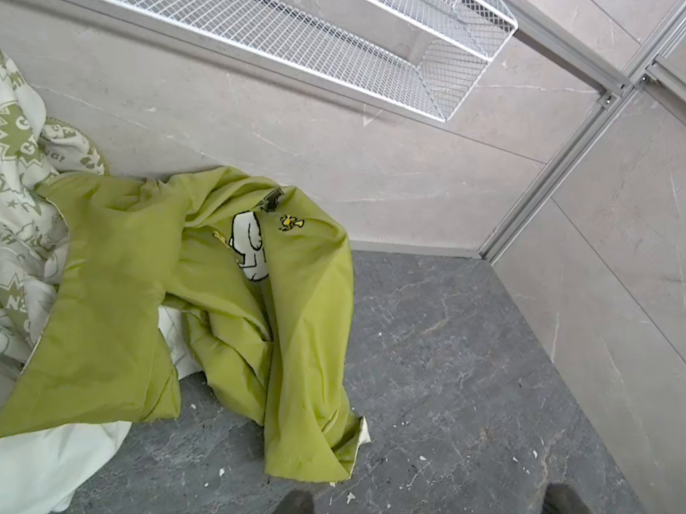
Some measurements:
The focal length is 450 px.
**how far is pixel 319,137 from pixel 489,37 in real life**
0.263 m

**how far is pixel 539,51 from pixel 101,379 in real life**
0.671 m

**how far is pixel 644,124 from pixel 575,69 in real life**
0.172 m

**What's the camera's distance to pixel 644,124?**
0.718 m

**Which is farther from the spot the photo was taken from, pixel 489,37 or pixel 575,69?**
Pixel 575,69

**Need the closer of pixel 101,379 and pixel 557,56 to the camera.**
Pixel 101,379

**Guess how far pixel 539,51 is from the lens.**
0.646 m

